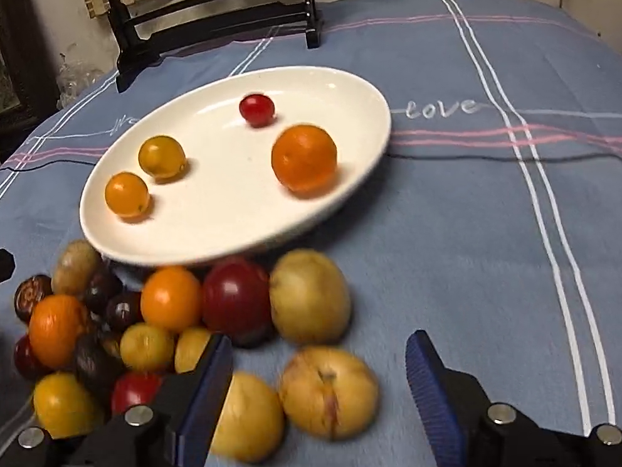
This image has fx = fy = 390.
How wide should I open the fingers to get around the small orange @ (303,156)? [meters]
0.042 m

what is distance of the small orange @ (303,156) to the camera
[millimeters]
237 mm

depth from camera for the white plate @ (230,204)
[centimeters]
27.2 cm

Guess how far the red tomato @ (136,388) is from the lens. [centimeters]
14.6 cm

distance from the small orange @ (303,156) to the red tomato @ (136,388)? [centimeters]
16.4 cm

